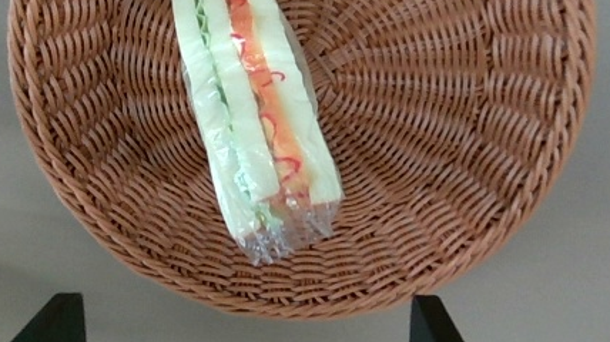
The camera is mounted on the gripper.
[INFO] Up or down in image to aim the fingers at the basket at <475, 61>: Up.
[INFO] jaws-to-sandwich at <251, 104> translation: 0.2 inches to the left / 1.9 inches up / 3.4 inches forward.
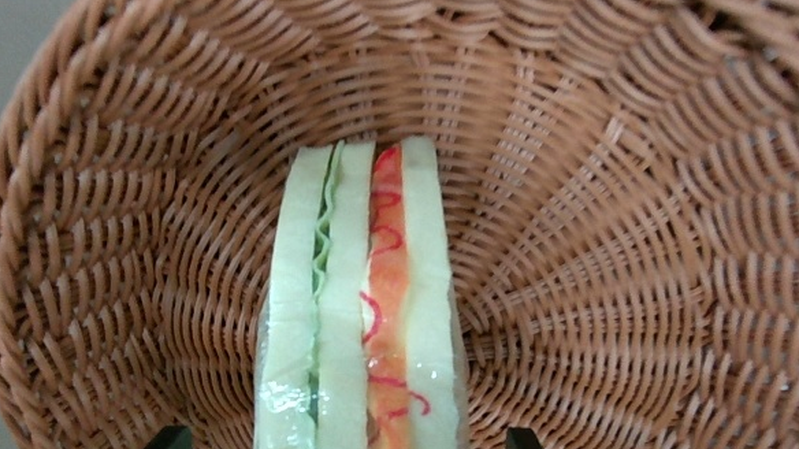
[INFO] Up or down in image to aim the fingers at the reddish-brown wicker basket at <608, 204>: Up.
[INFO] jaws-to-sandwich at <357, 383> translation: 0.1 inches to the right / 1.1 inches up / 1.0 inches back.
